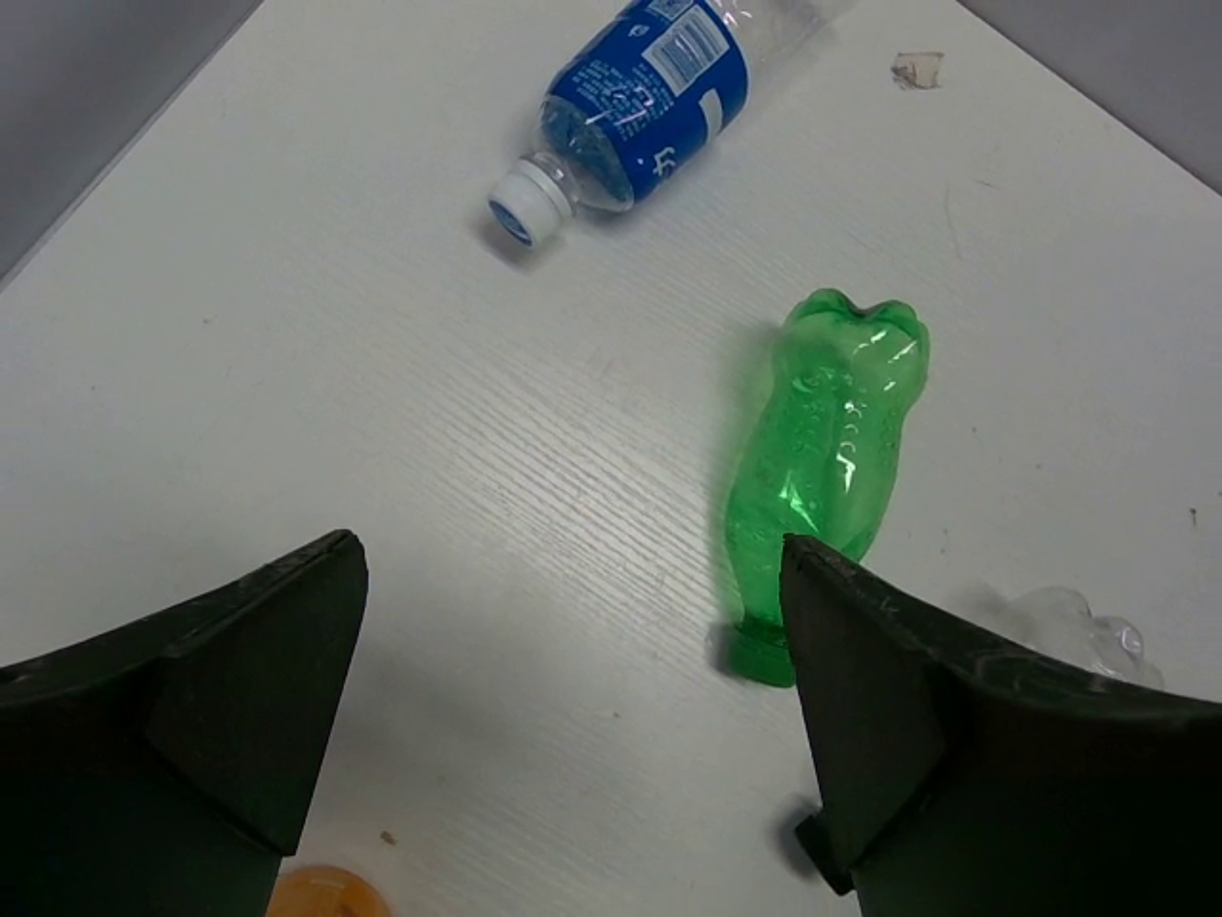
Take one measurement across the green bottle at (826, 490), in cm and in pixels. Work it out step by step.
True span ≈ 5.9 cm
Edge pixels: (739, 464), (885, 509)
Span in pixels = √((885 - 739)² + (509 - 464)²) = 153 px
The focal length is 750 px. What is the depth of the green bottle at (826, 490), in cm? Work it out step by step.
Depth = focal length × true span / span in pixels = 750 × 5.9 / 153 = 28.9 cm
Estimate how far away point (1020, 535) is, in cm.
35.3
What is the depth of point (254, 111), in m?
0.324
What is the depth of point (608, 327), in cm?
33.6
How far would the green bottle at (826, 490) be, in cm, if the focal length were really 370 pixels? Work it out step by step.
Depth = focal length × true span / span in pixels = 370 × 5.9 / 153 = 14.3 cm
